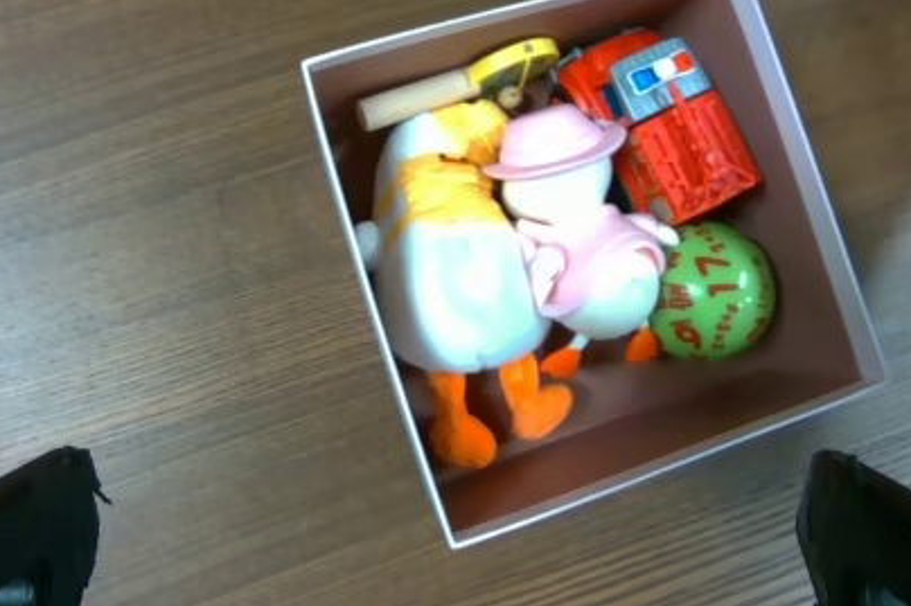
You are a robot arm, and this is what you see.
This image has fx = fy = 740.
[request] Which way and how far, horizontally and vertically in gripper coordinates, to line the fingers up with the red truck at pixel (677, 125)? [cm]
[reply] Right: 9.7 cm and down: 2.8 cm.
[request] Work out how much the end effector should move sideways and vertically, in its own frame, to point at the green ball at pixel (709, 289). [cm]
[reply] Right: 11.1 cm and down: 9.2 cm.
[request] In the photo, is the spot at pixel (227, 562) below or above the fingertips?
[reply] Below.
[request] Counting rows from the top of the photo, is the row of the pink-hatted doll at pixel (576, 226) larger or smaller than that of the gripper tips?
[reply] Smaller.
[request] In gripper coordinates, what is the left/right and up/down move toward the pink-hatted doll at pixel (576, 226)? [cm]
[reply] Right: 5.3 cm and down: 6.5 cm.
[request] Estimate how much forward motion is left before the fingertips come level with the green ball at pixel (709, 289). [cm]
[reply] 20.3 cm.
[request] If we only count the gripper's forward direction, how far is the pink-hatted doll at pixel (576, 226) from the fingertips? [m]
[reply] 0.211 m.
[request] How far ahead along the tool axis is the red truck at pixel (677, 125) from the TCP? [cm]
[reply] 23.4 cm.
